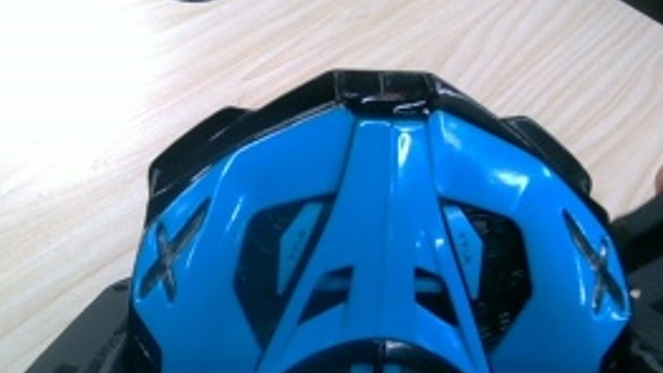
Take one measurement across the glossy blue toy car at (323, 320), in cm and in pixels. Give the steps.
Actual size ≈ 6.2 cm
Edges: (132, 320), (626, 320)
Apparent size = 626 - 132 = 494 px
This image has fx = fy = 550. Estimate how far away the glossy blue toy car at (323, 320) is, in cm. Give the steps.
Distance = focal length * actual size / apparent size = 550 * 6.2 / 494 = 6.9 cm
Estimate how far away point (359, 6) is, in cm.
35.7
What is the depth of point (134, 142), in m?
0.274
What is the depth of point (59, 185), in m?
0.256
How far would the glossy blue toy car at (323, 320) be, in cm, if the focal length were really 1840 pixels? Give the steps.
Distance = focal length * actual size / apparent size = 1840 * 6.2 / 494 = 23.1 cm
